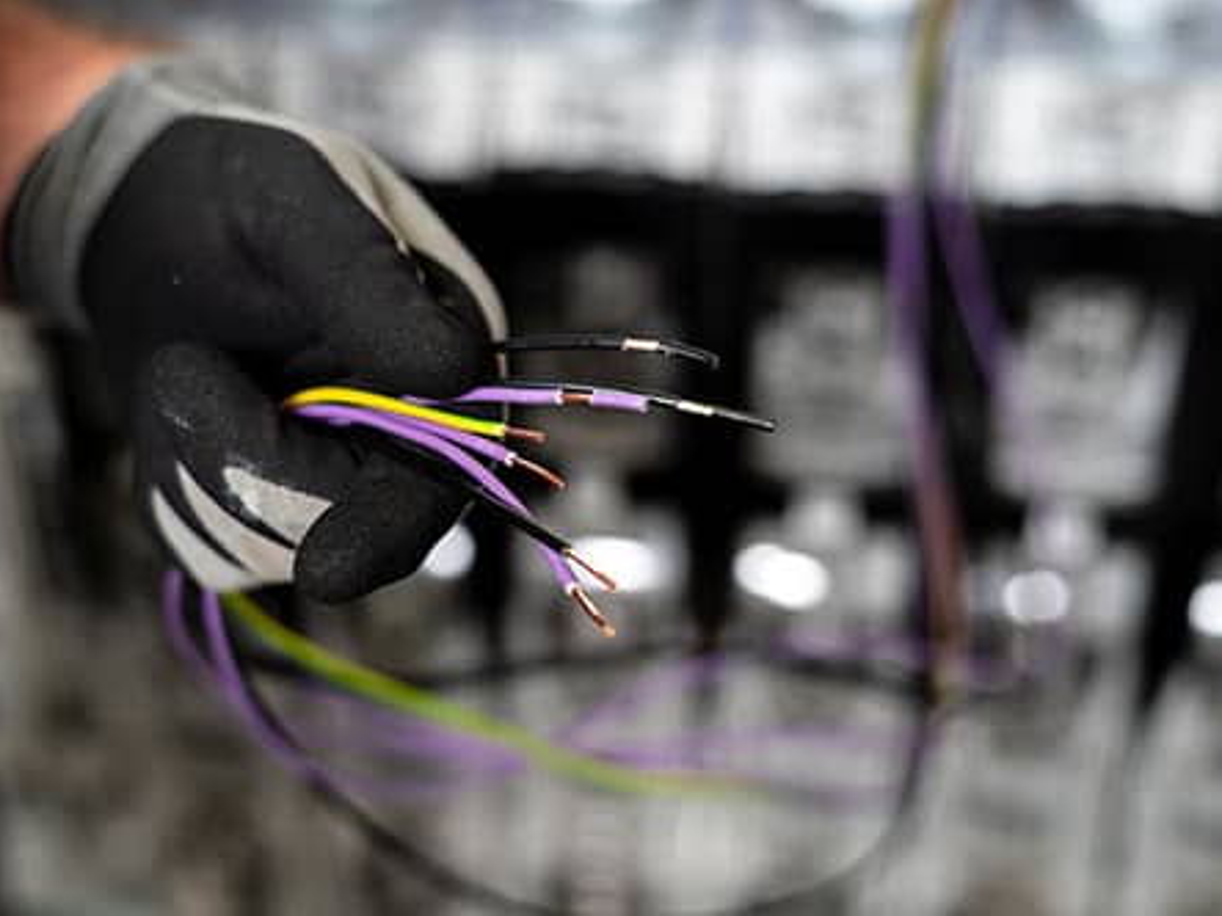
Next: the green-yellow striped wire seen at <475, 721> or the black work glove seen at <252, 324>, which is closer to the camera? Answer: the black work glove
